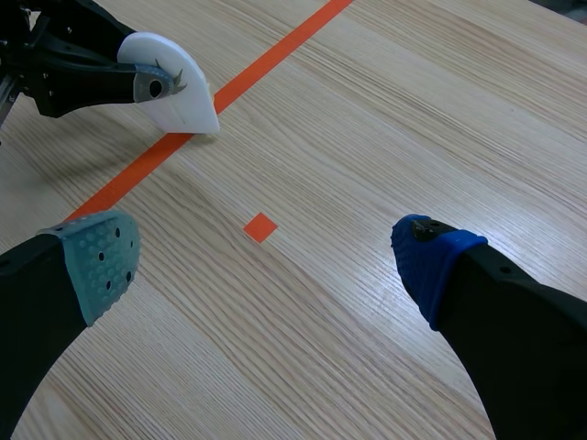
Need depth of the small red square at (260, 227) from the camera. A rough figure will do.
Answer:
Roughly 29 cm from the viewpoint.
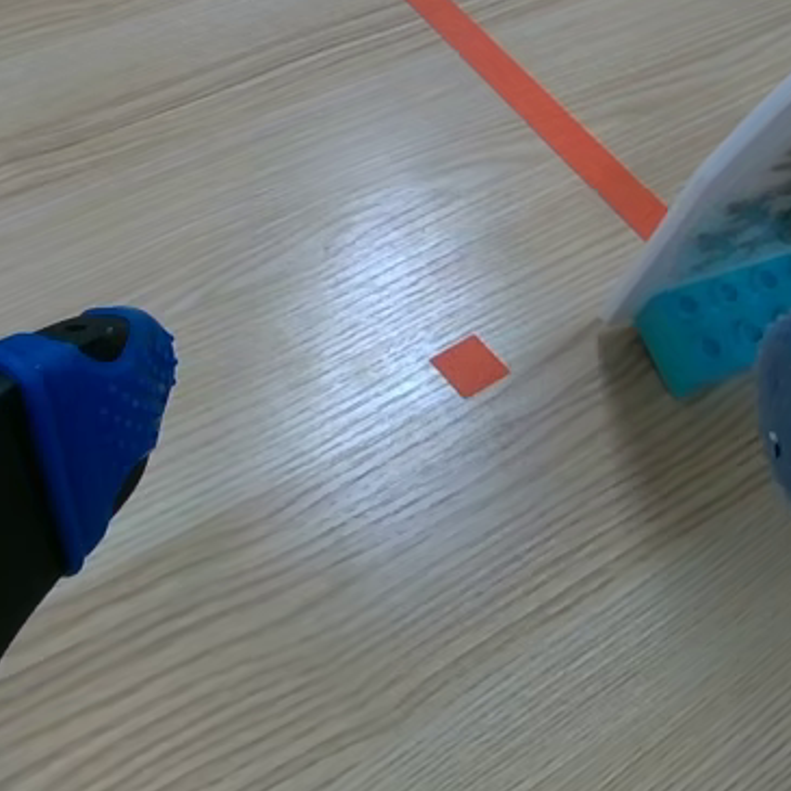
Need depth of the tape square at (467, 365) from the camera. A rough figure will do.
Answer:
Roughly 28 cm from the viewpoint.
